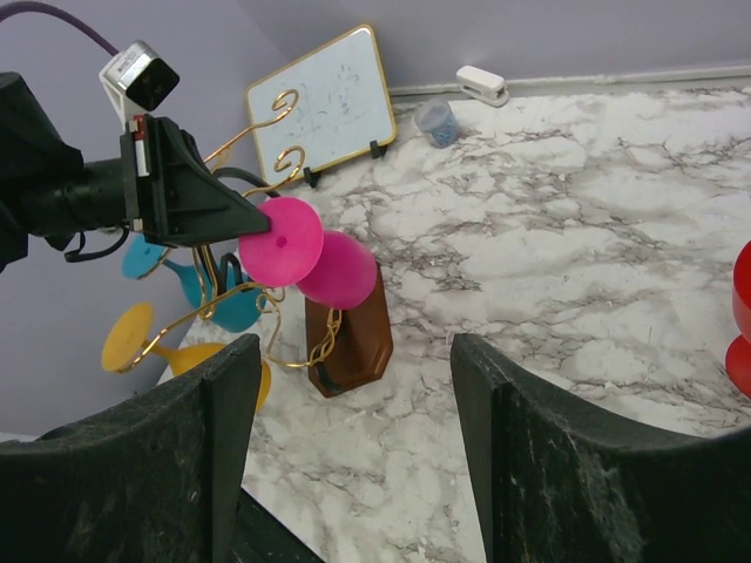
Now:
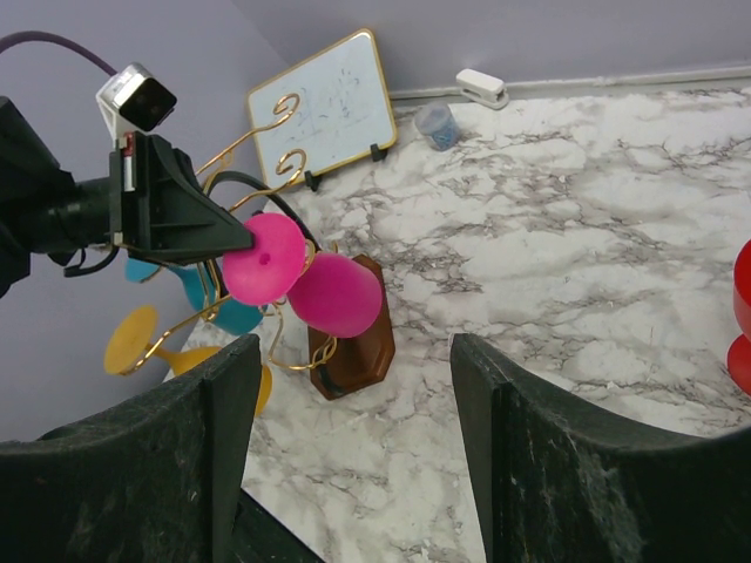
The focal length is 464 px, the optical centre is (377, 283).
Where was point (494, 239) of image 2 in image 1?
[493, 238]
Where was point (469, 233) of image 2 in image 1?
[468, 231]
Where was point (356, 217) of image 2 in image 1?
[355, 214]
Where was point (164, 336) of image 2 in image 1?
[161, 333]
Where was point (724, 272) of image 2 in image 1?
[723, 272]
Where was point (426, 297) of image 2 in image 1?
[424, 295]
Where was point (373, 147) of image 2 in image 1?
[373, 143]
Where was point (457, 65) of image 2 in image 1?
[456, 62]
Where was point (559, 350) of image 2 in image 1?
[557, 349]
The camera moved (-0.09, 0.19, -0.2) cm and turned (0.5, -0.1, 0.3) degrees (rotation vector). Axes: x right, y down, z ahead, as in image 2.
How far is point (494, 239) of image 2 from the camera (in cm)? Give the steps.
In image 1: (493, 238)
Lens distortion: small
Without the rotation = (493, 238) rotated by (-0.5, 0.1, -0.3) degrees = (494, 241)
Parallax in y = 241 - 239 = 2 px, too small to triangulate
Depth: about 62.1 cm
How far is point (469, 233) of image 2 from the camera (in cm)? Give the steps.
In image 1: (468, 231)
Lens distortion: small
Without the rotation = (468, 231) rotated by (-0.5, 0.1, -0.3) degrees = (468, 235)
Parallax in y = 235 - 233 = 2 px, too small to triangulate
Depth: about 64.7 cm
